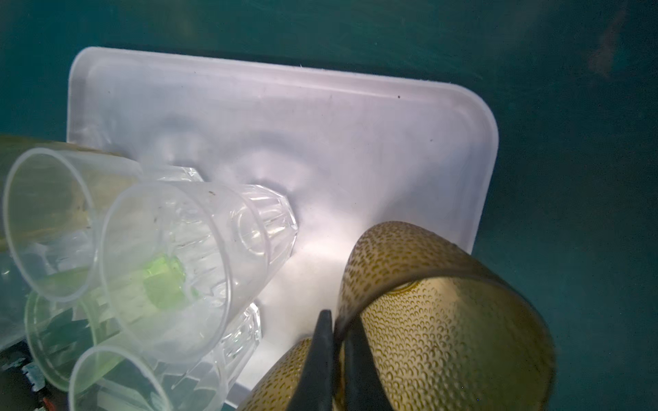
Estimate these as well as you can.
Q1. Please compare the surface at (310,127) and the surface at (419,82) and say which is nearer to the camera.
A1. Looks like the surface at (419,82).

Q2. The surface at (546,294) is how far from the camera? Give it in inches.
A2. The depth is 5.8 in.

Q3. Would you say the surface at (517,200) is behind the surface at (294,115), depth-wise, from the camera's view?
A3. No

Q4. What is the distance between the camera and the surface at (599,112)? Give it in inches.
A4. It's 5.2 in away.

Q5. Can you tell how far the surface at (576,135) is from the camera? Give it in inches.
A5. 5.4 in or so.

